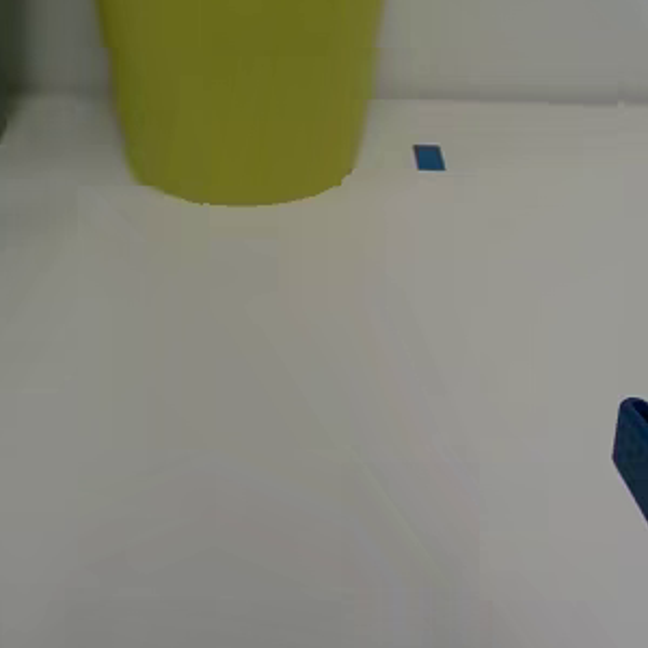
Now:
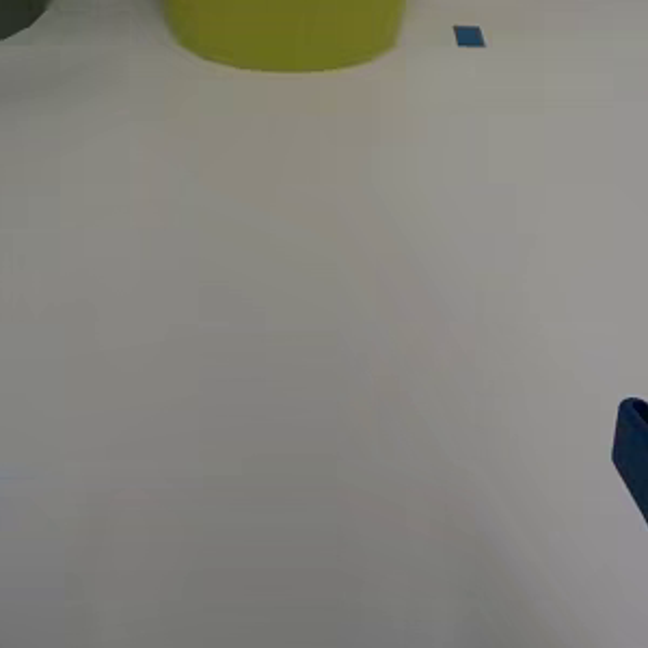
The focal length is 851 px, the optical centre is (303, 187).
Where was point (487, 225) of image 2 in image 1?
[454, 371]
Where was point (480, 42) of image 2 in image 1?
[440, 164]
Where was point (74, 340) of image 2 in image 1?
[20, 531]
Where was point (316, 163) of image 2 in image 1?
[277, 307]
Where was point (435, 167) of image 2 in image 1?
[399, 306]
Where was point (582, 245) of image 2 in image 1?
[552, 389]
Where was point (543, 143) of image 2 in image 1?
[508, 274]
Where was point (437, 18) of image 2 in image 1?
[395, 138]
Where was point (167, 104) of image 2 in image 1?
[123, 246]
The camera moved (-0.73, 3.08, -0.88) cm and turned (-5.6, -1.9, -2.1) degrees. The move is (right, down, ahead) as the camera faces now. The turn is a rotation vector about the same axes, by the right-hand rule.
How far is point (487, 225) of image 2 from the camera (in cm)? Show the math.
Match in image 1: (454, 371)
Lens distortion: small
Corrected for the turn = (454, 371) rotated by (5.6, 1.9, 2.1) degrees = (475, 292)
Parallax in y = 292 - 225 = 67 px
Pixels from centre = 292 - 187 = 105 px
Depth = (focal length · move down - pixels from centre · move ahead) / parallax = (851 · 3.08 - 105 · (-0.88)) / 67 = (2621.08 - (-92.4)) / 67 = 2713.48 / 67 = 40.5 cm
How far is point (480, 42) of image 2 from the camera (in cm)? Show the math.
Match in image 1: (440, 164)
Lens distortion: small
Corrected for the turn = (440, 164) rotated by (5.6, 1.9, 2.1) degrees = (473, 86)
Parallax in y = 86 - 42 = 44 px
Pixels from centre = 86 - 187 = -101 px
Depth = (focal length · move down - pixels from centre · move ahead) / parallax = (851 · 3.08 - (-101) · (-0.88)) / 44 = (2621.08 - 88.88) / 44 = 2532.2 / 44 = 57.5 cm
